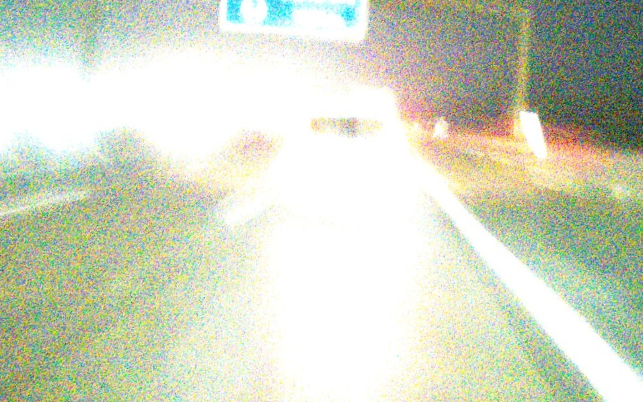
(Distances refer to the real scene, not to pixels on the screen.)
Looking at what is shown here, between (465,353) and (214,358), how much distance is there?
5.42 ft

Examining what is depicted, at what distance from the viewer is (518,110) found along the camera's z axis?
149 ft

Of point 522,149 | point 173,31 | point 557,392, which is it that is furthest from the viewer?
point 173,31

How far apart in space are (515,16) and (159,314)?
38.6m

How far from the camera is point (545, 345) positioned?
7.60 metres

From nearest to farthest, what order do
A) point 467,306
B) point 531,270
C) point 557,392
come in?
1. point 557,392
2. point 467,306
3. point 531,270

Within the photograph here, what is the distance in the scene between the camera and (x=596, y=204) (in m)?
21.5

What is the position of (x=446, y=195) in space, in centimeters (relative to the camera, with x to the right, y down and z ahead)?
(277, -11, 2397)

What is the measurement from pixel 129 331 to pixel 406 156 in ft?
23.7

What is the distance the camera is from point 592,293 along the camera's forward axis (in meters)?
10.1

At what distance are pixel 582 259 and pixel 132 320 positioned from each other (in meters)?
5.99

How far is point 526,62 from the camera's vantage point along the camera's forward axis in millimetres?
45363

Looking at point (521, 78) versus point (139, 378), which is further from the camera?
point (521, 78)

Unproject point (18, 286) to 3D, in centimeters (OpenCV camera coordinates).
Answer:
(-272, 73, 1013)

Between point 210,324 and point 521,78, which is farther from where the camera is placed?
point 521,78

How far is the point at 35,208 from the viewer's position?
62.2 ft

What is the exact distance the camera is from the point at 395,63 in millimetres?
45970

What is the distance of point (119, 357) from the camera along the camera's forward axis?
23.9ft

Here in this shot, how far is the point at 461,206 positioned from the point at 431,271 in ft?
29.6

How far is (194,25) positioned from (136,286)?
1435 inches

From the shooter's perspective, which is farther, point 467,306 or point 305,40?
point 305,40

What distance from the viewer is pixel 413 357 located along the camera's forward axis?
7278 millimetres

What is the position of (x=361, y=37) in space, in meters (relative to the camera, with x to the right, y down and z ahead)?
(1.67, -6.58, 45.57)
